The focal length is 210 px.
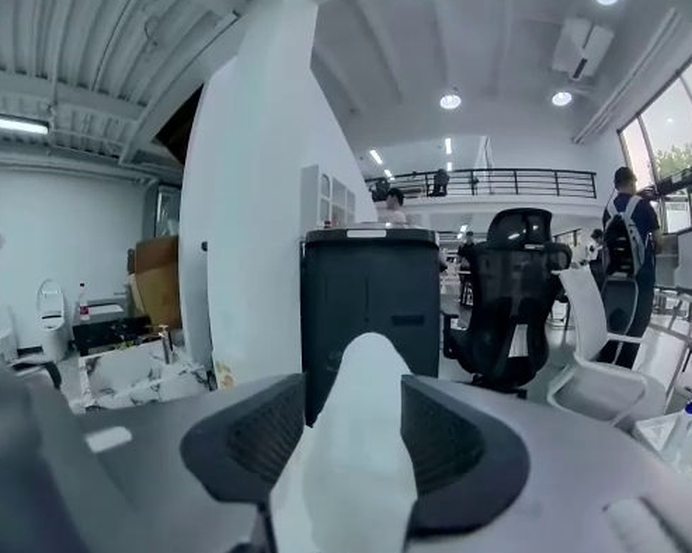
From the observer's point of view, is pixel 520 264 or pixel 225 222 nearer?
pixel 225 222

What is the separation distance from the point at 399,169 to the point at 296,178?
7.058 metres

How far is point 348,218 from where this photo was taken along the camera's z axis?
2.876 m

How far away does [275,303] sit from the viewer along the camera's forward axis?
2.194 feet

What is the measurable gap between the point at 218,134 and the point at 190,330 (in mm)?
1458

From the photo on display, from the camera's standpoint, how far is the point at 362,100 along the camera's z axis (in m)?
5.088

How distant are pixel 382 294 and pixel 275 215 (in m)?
0.448

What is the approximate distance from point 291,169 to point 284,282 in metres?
0.406

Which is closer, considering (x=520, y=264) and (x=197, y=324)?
(x=520, y=264)

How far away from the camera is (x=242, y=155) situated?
0.549 meters

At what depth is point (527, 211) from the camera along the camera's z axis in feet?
2.374

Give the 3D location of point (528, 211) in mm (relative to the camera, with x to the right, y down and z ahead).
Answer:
(785, -277, 720)

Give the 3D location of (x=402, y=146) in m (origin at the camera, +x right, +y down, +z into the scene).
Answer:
(1.772, -4.100, 5.931)

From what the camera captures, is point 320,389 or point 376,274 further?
point 320,389

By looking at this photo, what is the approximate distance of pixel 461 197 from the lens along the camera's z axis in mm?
5430

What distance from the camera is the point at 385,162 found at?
21.821 ft

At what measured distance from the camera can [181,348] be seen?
139.6 cm

